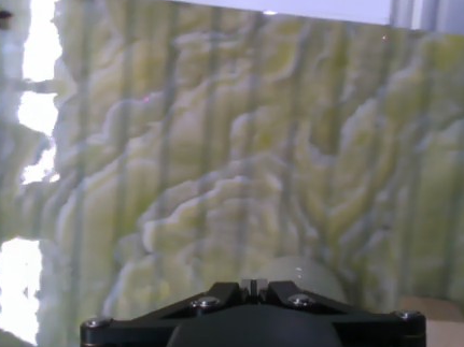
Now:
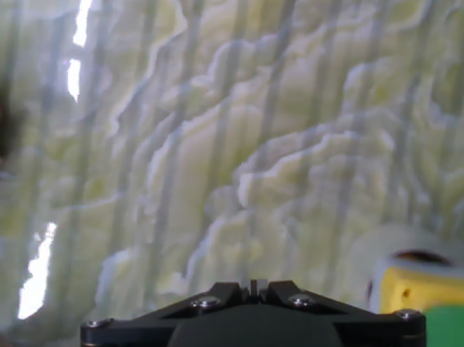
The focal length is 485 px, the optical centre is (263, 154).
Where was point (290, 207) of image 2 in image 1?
[192, 249]
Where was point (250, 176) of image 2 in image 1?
[153, 223]
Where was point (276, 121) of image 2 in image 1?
[171, 172]
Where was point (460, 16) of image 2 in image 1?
[330, 64]
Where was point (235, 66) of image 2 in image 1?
[127, 123]
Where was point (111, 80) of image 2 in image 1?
[13, 144]
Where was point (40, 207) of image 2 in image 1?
out of view
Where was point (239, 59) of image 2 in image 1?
[130, 117]
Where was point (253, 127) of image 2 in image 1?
[150, 178]
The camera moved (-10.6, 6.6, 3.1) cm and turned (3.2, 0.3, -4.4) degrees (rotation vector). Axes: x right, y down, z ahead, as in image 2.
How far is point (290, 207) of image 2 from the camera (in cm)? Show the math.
In image 1: (192, 249)
Lens distortion: small
Without the rotation = (192, 249) rotated by (-3.2, -0.3, 4.4) degrees = (180, 272)
Disparity in x = 180 - 290 = -110 px
Pixels from centre = 180 - 263 = -83 px
Depth = (focal length * move right - pixels from centre * move ahead) / disparity = (485 * (-10.6) - (-83) * 3.1) / (-110) = (-5141 - (-257.3)) / (-110) = -4883.7 / (-110) = 44.4 cm
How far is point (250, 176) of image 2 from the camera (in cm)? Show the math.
In image 1: (153, 223)
Lens distortion: small
Without the rotation = (153, 223) rotated by (-3.2, -0.3, 4.4) degrees = (143, 242)
Disparity in x = 143 - 250 = -107 px
Pixels from centre = 143 - 263 = -120 px
Depth = (focal length * move right - pixels from centre * move ahead) / disparity = (485 * (-10.6) - (-120) * 3.1) / (-107) = (-5141 - (-372)) / (-107) = -4769 / (-107) = 44.6 cm
